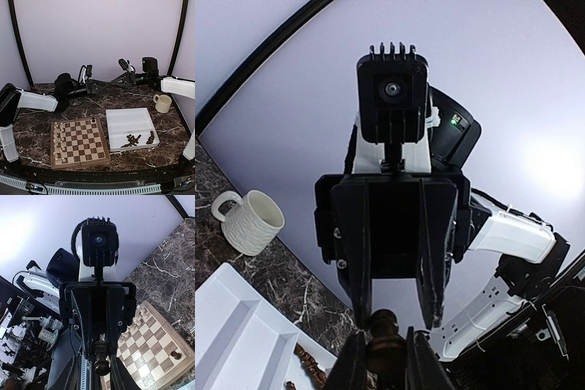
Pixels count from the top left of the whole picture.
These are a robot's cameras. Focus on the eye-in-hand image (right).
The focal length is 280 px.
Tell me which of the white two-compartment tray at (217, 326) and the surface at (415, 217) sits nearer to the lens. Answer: the surface at (415, 217)
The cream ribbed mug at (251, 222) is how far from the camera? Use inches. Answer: 17.1 in
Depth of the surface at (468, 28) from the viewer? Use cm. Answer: 59.6 cm
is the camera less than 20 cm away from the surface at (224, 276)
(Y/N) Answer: N
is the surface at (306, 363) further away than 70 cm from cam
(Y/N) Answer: N
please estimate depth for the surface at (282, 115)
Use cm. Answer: 63.0 cm
